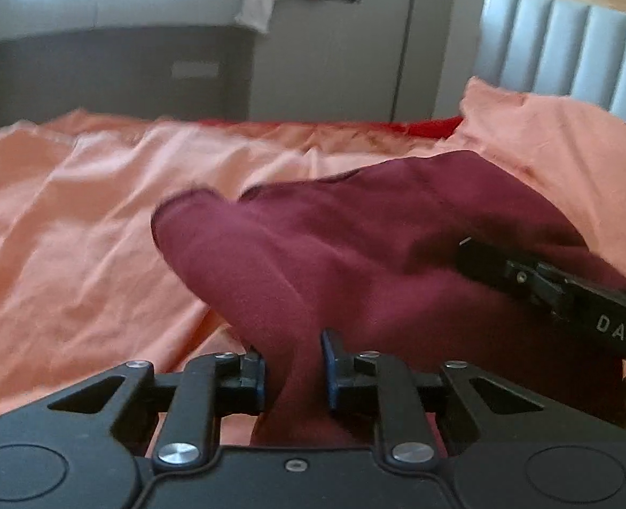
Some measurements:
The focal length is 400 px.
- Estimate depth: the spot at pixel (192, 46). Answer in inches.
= 72.7
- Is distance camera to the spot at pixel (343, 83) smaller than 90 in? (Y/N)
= Y.
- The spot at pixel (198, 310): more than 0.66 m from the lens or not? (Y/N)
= N.
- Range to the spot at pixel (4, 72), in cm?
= 144.1
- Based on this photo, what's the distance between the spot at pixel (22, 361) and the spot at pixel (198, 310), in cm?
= 14.6
